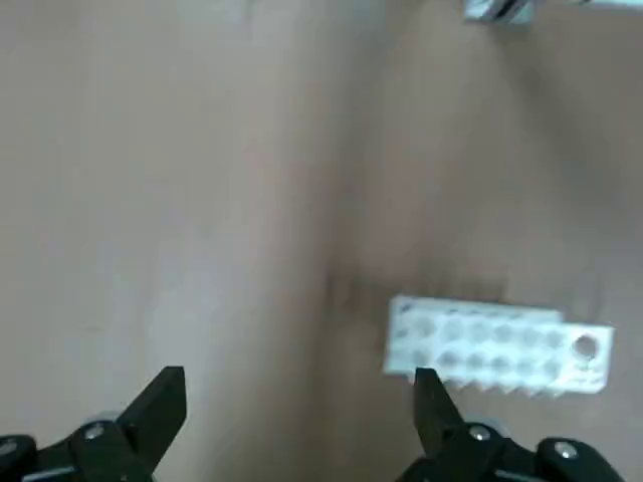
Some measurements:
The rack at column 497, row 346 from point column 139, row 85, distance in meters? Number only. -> 0.556
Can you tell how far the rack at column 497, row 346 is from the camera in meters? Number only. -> 0.448
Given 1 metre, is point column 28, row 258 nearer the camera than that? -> yes
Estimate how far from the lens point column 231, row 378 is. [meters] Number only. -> 0.514
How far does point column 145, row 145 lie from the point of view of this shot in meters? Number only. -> 0.510
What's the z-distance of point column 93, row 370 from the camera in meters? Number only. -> 0.513
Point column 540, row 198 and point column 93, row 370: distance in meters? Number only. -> 0.635
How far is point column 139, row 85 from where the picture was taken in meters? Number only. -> 0.510
